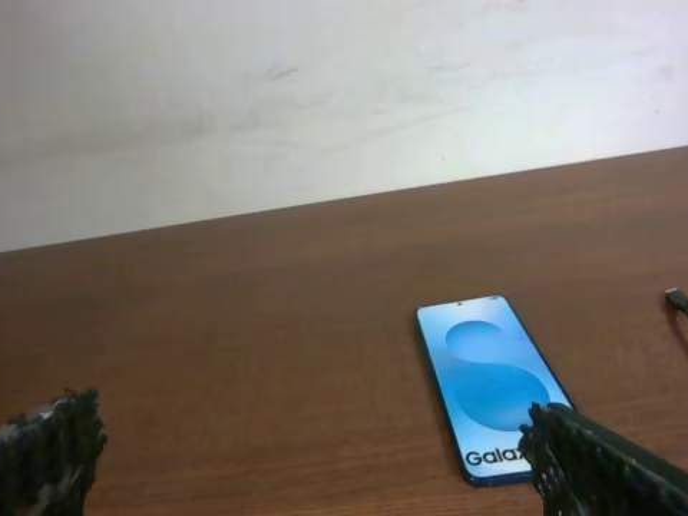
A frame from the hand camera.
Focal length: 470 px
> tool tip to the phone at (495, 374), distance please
Roughly 24.8 centimeters
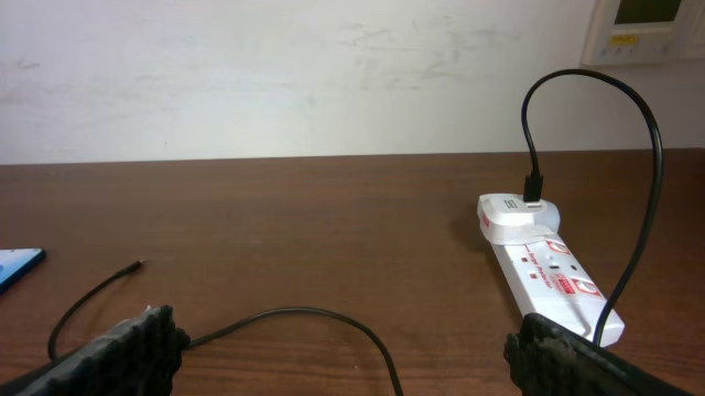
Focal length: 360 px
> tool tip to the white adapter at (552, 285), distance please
Roughly 27.2 centimeters
